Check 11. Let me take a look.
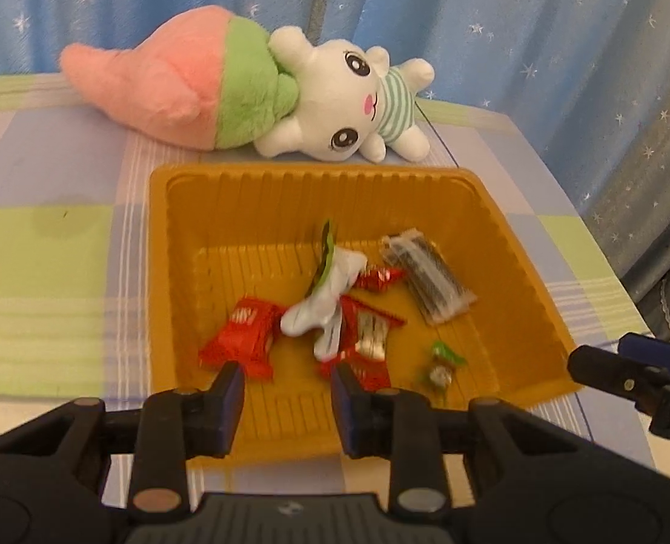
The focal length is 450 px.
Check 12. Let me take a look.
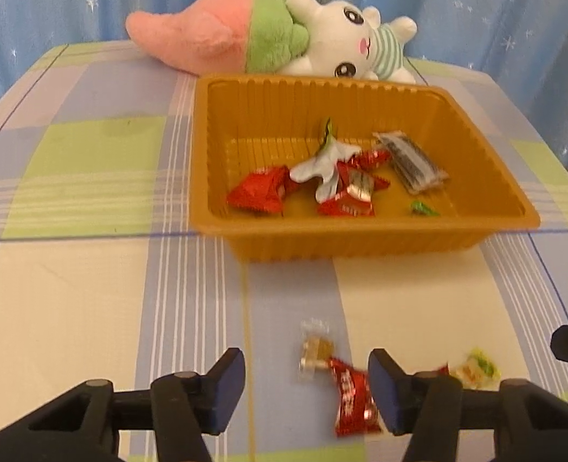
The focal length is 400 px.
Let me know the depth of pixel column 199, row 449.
Approximately 6.6 centimeters
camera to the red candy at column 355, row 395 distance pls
Approximately 23.2 centimeters
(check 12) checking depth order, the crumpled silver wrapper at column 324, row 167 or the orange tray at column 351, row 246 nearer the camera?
The orange tray
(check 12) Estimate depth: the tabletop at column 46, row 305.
Approximately 26.9 centimeters
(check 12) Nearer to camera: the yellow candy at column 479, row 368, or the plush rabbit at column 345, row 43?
The yellow candy
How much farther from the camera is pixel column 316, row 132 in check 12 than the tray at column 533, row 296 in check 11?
10.7 centimeters
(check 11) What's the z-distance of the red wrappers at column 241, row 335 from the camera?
Approximately 27.7 centimeters
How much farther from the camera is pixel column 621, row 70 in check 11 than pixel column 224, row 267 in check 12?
36.1 centimeters
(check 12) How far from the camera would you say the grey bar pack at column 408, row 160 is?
Approximately 38.5 centimeters
